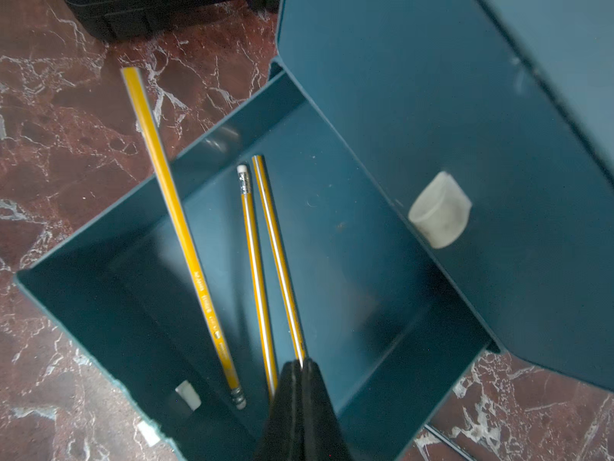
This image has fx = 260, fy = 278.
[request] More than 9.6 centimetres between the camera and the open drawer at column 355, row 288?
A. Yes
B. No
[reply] A. Yes
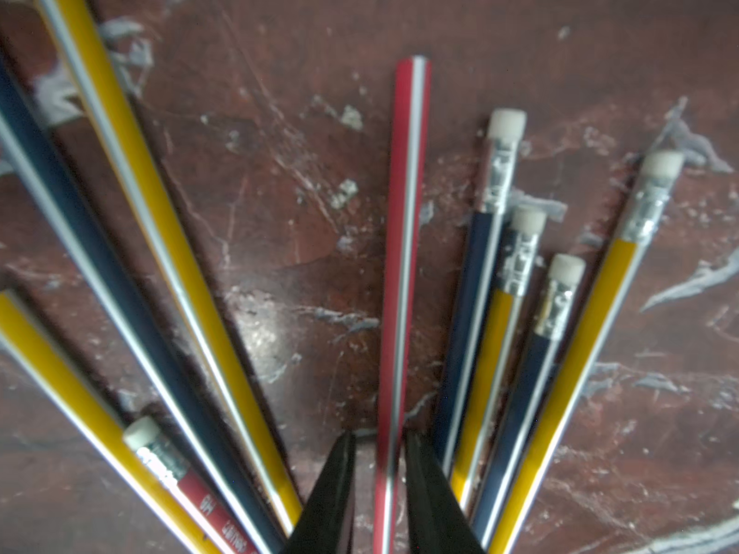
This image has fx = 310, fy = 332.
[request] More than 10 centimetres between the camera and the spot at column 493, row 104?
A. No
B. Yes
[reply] A. No
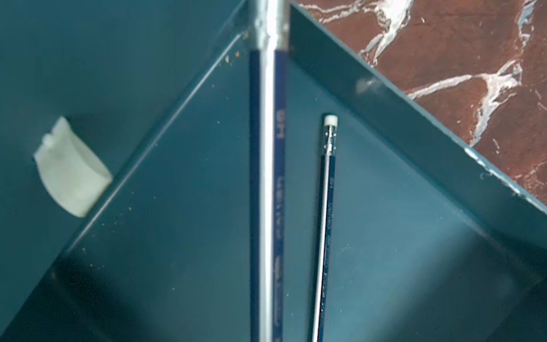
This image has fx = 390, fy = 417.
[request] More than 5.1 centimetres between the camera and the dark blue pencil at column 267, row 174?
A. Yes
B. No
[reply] A. Yes
